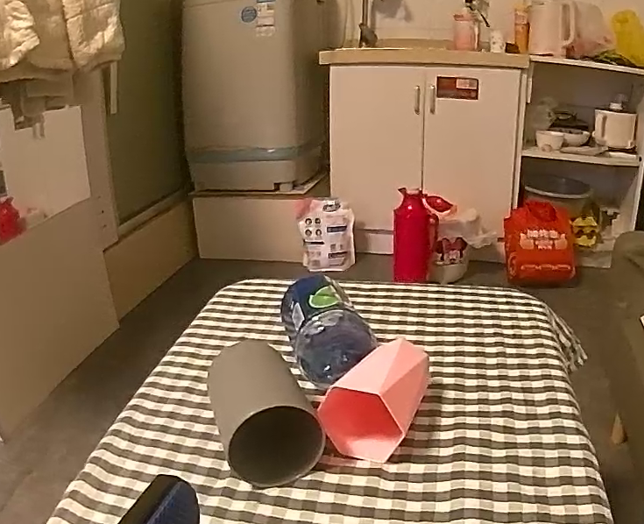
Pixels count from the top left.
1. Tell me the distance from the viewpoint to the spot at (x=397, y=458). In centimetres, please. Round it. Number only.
38
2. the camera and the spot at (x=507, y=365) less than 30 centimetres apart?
no
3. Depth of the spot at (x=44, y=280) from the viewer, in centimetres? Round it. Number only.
137
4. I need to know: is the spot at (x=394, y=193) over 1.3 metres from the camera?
yes
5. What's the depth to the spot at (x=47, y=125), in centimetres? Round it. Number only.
135
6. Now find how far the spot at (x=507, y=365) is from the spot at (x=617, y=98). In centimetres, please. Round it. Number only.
185
